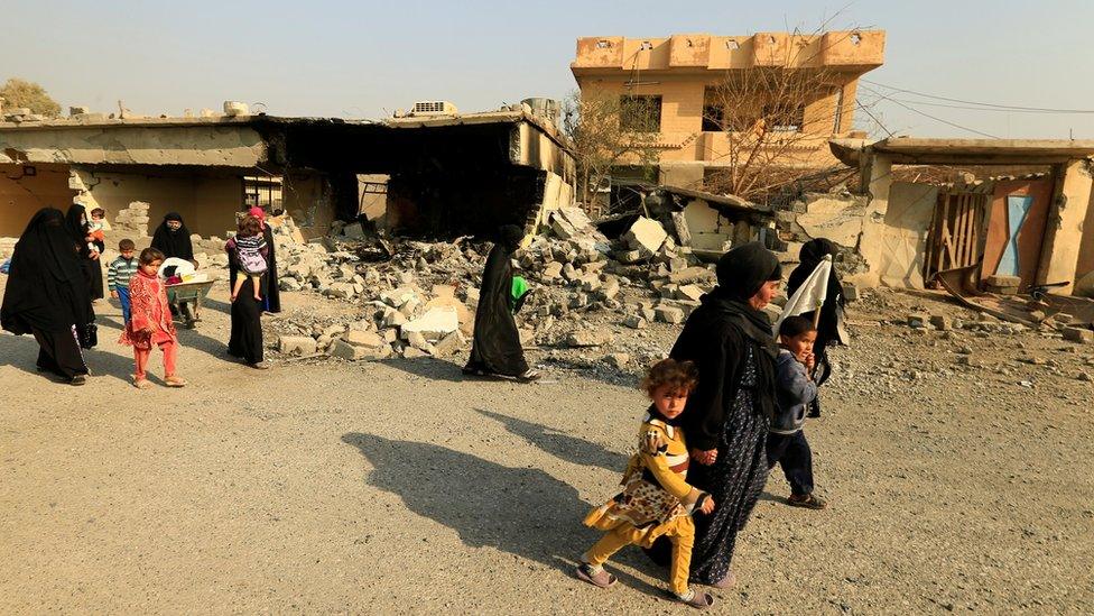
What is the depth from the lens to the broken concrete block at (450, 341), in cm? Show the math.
Edges: (434, 353), (467, 338)
Actual size parallel to the image plane ~ 38.8 cm
Apparent size = sqrt((467 - 434)**2 + (353 - 338)**2) = 36 px
Focal length ~ 590 px
Depth = focal length * actual size / apparent size = 590 * 38.8 / 36 = 635.9 cm
